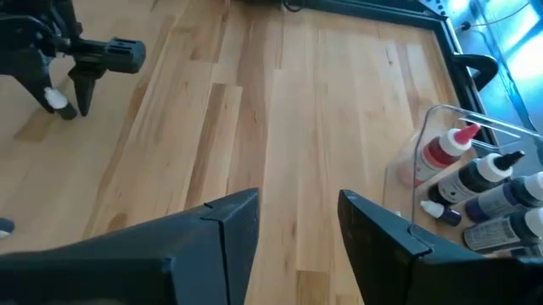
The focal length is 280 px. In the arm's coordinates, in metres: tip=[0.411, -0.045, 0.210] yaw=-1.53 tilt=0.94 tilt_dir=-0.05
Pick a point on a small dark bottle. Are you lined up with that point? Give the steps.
Small dark bottle: at (481, 174)
Spot straight below the gripper: (263, 279)
Error right in the picture: about 0.221 m
Error up in the picture: about 0.091 m
Picture right, in the arm's axes = (cos(yaw), sin(yaw)) = (cos(-1.53), sin(-1.53)) = (0.041, -0.999)
Picture up, in the arm's axes = (-sin(yaw), cos(yaw)) = (0.999, 0.041)
Move = error right * picture right + error up * picture up = 0.221 * (0.041, -0.999) + 0.091 * (0.999, 0.041) = (0.100, -0.217) m
Target = tip + move = (0.411, -0.045) + (0.100, -0.217) = (0.511, -0.262) m
Length of the move = sqrt(0.100^2 + (-0.217)^2) = 0.239 m
Lined up (within 0.02 m)? 0.239 >= 0.02, so no
